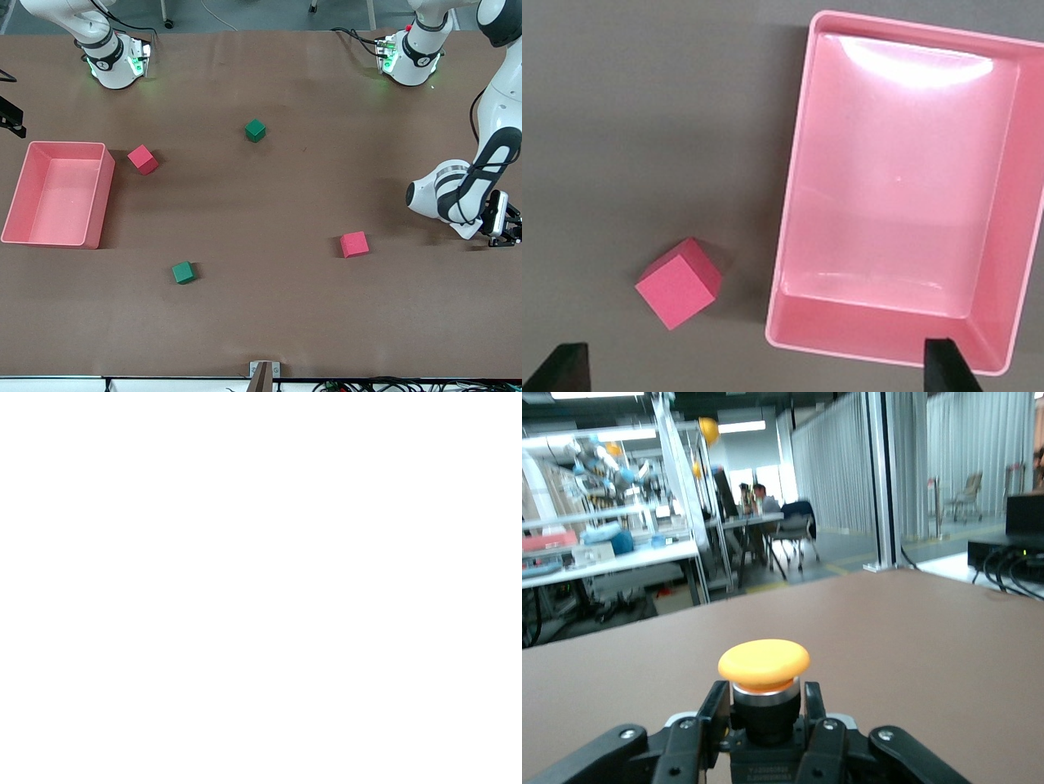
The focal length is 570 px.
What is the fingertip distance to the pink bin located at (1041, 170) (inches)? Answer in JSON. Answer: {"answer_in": 17.3}
